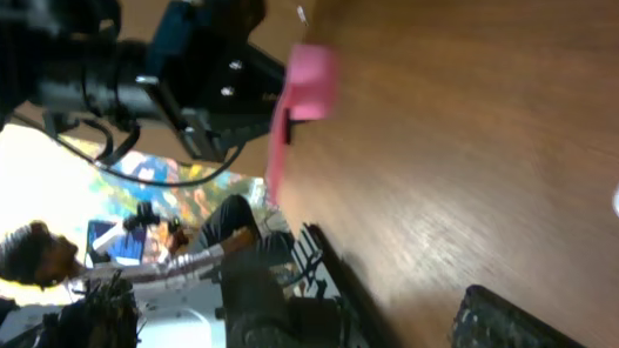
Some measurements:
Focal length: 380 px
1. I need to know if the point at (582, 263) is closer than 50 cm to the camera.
yes
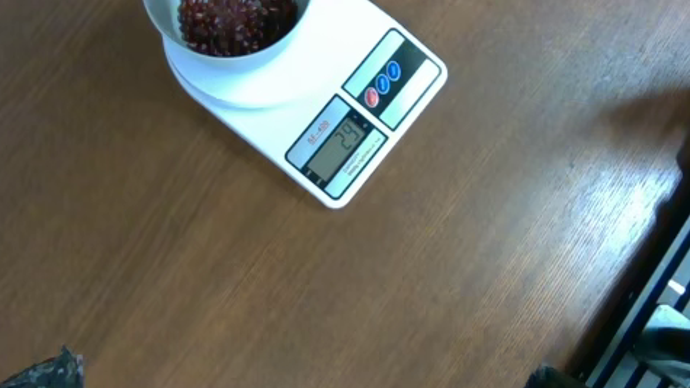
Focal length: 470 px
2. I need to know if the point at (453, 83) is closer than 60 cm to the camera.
yes
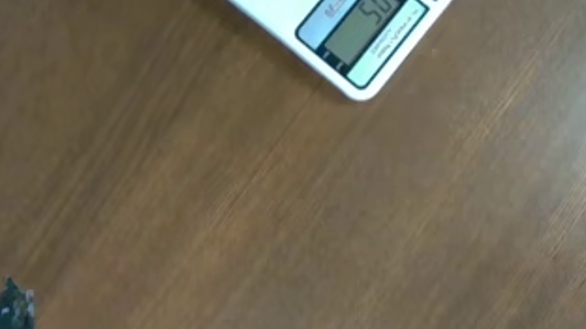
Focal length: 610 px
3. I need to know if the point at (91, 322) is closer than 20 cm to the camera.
no
